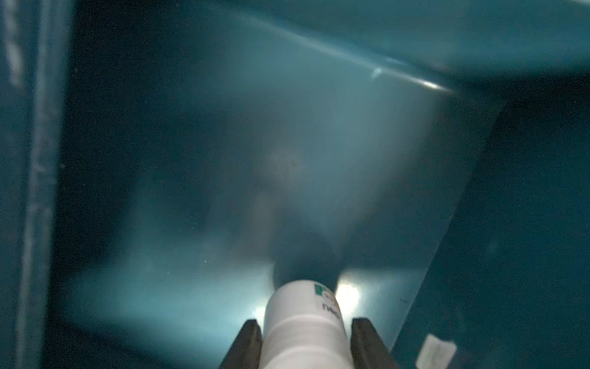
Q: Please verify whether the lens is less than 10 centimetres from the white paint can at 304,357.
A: Yes.
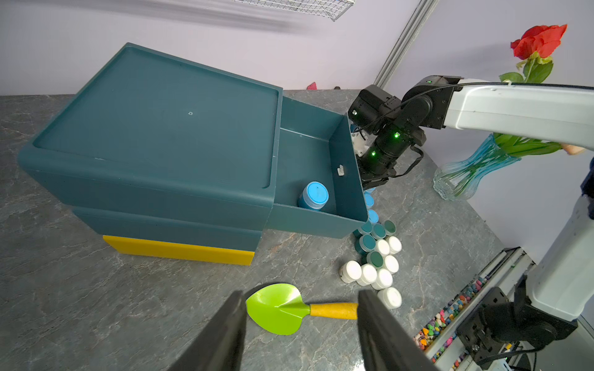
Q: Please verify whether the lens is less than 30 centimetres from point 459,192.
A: No.
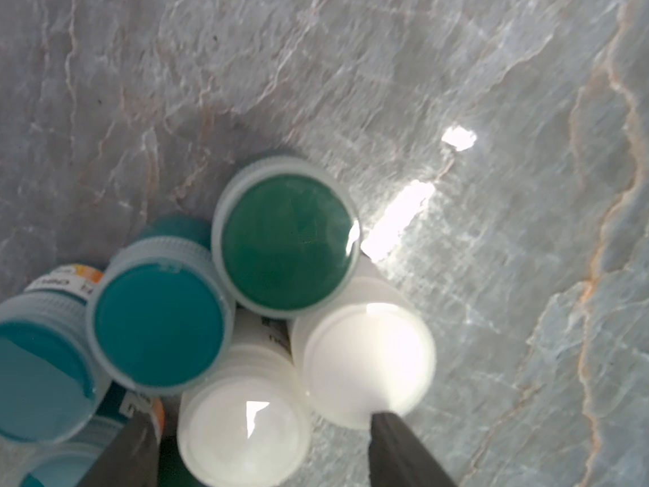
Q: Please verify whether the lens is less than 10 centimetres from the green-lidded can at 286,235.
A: Yes.
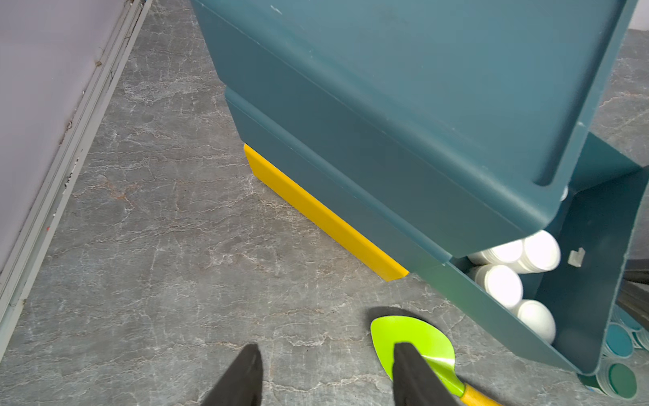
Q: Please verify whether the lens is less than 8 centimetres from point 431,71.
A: No.
